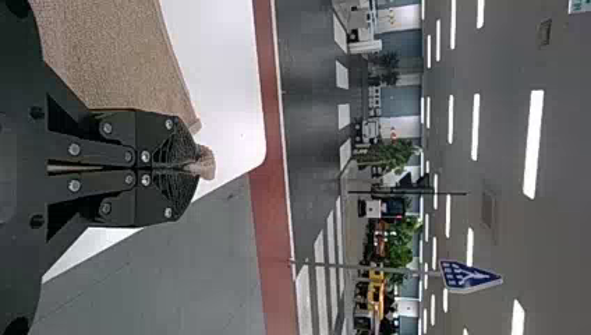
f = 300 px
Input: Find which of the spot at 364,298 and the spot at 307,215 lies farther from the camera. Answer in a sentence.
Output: Checking the spot at 364,298 against the spot at 307,215, the farther from the camera turns out to be the spot at 364,298.
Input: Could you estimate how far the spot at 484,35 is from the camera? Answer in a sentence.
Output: The spot at 484,35 is at a depth of 5.26 m.
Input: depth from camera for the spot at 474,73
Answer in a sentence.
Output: The spot at 474,73 is at a depth of 5.85 m.
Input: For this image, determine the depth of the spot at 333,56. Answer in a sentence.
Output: The distance between the lens and the spot at 333,56 is 6.32 m.
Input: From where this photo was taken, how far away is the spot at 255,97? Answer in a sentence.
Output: The distance from the camera to the spot at 255,97 is 0.61 m.
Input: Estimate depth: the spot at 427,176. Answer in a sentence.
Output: The spot at 427,176 lies at roughly 6.28 m from the camera.
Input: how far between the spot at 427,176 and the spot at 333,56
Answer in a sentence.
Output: distance from the spot at 427,176 to the spot at 333,56 is roughly 3.17 m
